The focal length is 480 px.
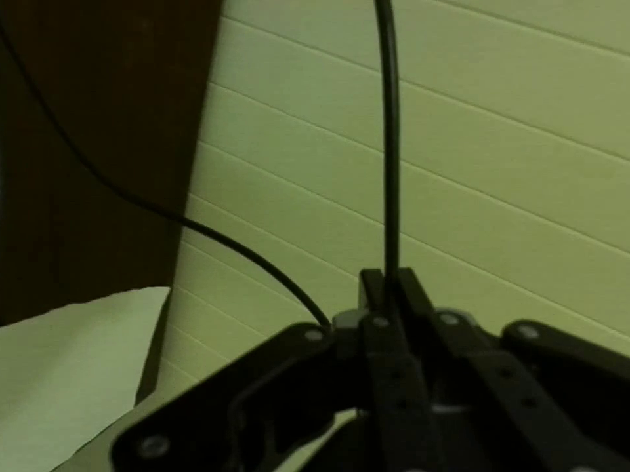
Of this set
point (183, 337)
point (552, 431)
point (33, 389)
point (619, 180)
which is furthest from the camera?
point (183, 337)

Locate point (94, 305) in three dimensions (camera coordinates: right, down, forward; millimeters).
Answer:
(-280, 88, 606)

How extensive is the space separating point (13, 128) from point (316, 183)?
0.336 meters

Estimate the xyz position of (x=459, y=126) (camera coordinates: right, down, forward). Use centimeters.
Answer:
(15.6, -11.8, 52.5)

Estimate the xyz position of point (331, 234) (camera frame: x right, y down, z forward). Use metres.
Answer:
(0.022, -0.002, 0.631)

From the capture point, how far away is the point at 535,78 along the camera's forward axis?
18.97 inches

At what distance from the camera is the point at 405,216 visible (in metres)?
0.581

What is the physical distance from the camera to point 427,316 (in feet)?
0.435

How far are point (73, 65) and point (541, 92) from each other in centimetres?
44.7

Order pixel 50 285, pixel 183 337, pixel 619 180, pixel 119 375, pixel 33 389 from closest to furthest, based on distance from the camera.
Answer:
1. pixel 619 180
2. pixel 50 285
3. pixel 33 389
4. pixel 119 375
5. pixel 183 337

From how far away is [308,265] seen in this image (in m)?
0.661

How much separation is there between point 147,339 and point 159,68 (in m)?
0.425

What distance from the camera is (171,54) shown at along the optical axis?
0.537 metres

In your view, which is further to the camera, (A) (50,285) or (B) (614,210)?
(A) (50,285)

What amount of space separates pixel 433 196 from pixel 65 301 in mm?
445

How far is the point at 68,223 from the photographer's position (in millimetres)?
510

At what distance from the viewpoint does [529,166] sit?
0.507 m

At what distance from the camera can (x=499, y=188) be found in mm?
526

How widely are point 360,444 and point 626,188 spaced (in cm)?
49.5

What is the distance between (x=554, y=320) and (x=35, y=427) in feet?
2.111

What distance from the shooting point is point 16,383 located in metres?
0.542

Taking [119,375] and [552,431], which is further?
[119,375]

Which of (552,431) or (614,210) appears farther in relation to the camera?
(614,210)
